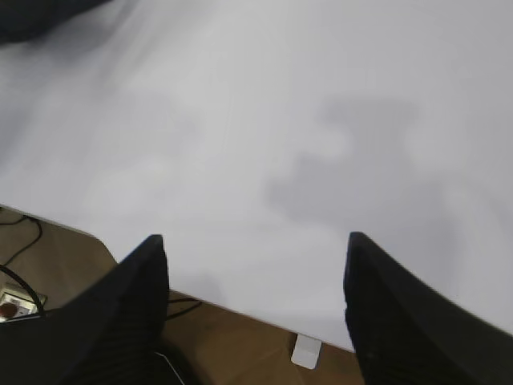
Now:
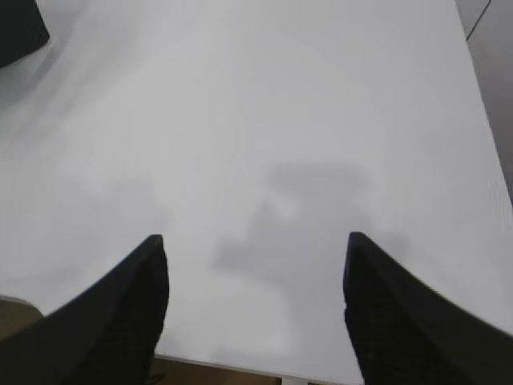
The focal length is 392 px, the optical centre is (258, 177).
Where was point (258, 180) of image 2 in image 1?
[311, 154]
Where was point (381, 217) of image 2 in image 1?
[429, 208]
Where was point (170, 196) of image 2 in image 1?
[226, 159]
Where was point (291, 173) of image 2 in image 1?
[345, 151]
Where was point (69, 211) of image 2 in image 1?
[136, 161]
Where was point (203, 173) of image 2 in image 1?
[259, 140]
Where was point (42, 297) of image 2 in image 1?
[109, 237]
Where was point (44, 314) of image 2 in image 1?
[111, 252]
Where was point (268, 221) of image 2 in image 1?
[315, 197]
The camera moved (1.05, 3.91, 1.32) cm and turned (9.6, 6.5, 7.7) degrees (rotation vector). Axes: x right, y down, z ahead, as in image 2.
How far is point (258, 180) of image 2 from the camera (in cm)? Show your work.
Match in image 1: (311, 154)
Lens distortion: small
Corrected for the turn = (311, 154) rotated by (-9.6, -6.5, -7.7) degrees = (267, 216)
Disparity in y = 216 - 180 = 36 px
Pixels from centre = 216 - 177 = 39 px
Depth = (focal length * move down - pixels from centre * move ahead) / disparity = (392 * 3.91 - 39 * 1.32) / 36 = (1532.72 - 51.48) / 36 = 1481.24 / 36 = 41.1 cm
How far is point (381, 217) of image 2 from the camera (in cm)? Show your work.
Match in image 1: (429, 208)
Lens distortion: small
Corrected for the turn = (429, 208) rotated by (-9.6, -6.5, -7.7) degrees = (388, 253)
Disparity in y = 253 - 217 = 36 px
Pixels from centre = 253 - 177 = 76 px
Depth = (focal length * move down - pixels from centre * move ahead) / disparity = (392 * 3.91 - 76 * 1.32) / 36 = (1532.72 - 100.32) / 36 = 1432.4 / 36 = 39.8 cm
